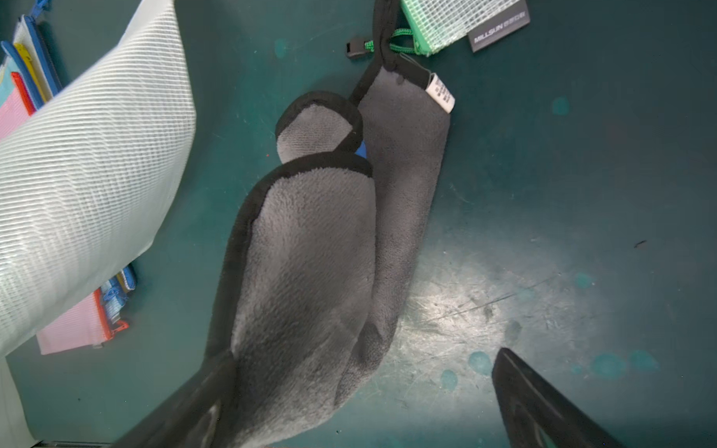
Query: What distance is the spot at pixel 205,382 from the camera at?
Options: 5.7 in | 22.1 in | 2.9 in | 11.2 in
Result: 2.9 in
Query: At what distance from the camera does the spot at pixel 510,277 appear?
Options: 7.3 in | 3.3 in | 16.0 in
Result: 7.3 in
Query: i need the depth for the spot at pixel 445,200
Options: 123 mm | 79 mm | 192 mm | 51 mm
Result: 192 mm
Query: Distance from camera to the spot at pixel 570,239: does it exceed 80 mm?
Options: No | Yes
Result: Yes
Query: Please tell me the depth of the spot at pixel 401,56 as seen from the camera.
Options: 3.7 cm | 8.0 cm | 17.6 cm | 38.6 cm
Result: 17.6 cm
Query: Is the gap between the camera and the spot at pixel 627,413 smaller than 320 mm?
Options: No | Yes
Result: Yes
